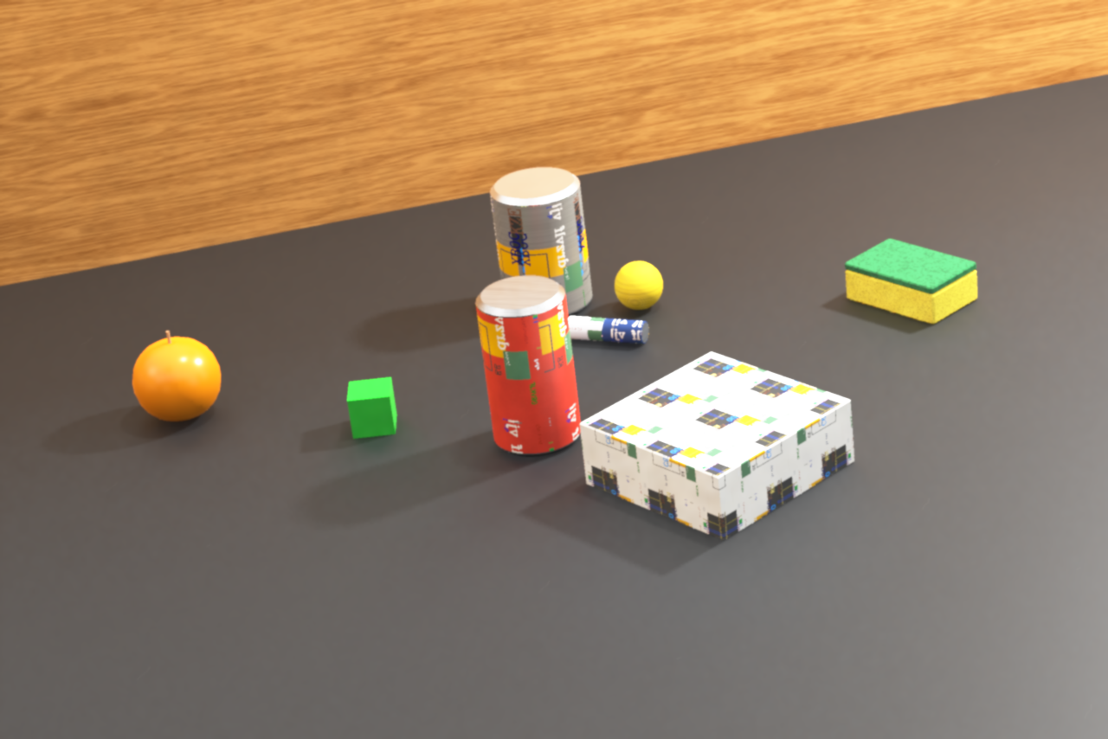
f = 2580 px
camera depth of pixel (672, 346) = 2.1 metres.
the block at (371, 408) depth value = 2.0 metres.
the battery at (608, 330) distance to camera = 2.1 metres.
